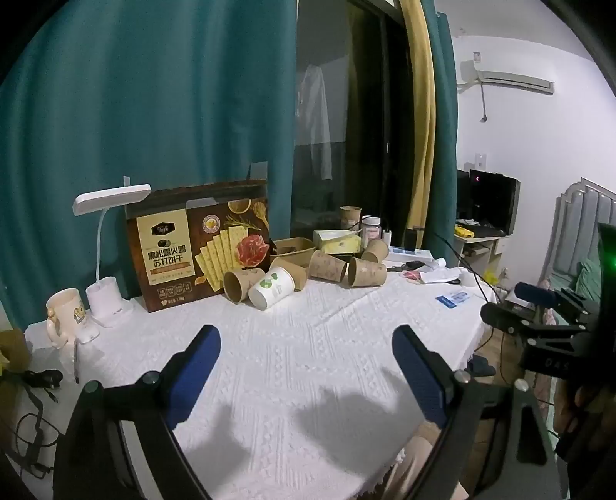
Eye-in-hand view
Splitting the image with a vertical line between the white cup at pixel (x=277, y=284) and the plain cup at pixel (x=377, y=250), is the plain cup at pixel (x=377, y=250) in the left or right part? Right
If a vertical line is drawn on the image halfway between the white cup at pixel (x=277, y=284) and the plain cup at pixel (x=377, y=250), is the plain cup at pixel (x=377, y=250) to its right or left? Right
